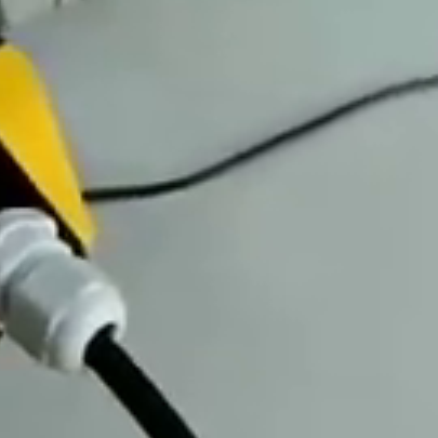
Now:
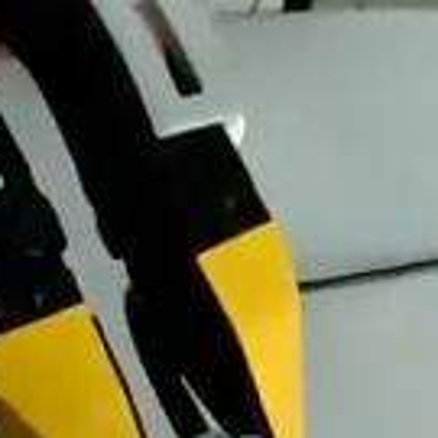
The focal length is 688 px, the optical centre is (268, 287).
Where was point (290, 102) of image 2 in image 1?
[105, 66]
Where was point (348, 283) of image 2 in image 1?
[207, 195]
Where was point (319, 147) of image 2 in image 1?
[143, 93]
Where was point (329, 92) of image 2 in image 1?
[139, 45]
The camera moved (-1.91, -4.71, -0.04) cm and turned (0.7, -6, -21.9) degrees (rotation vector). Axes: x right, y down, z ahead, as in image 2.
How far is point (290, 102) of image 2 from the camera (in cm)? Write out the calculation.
Match in image 1: (105, 66)
Lens distortion: too large to triangulate
Estimated depth ≈ 50.0 cm
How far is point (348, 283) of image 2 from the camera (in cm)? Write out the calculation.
Match in image 1: (207, 195)
Lens distortion: small
With the camera's turn undone = (207, 195) rotated by (-0.7, 6, 21.9) degrees = (314, 201)
Shift in y = 201 - 283 = -82 px
Pixels from centre = 201 - 287 = -86 px
Depth = (focal length * move down - pixels from centre * move ahead) / shift = (688 * (-4.71) - (-86) * (-0.04)) / (-82) = (-3240.48 - 3.44) / (-82) = -3243.92 / (-82) = 39.6 cm
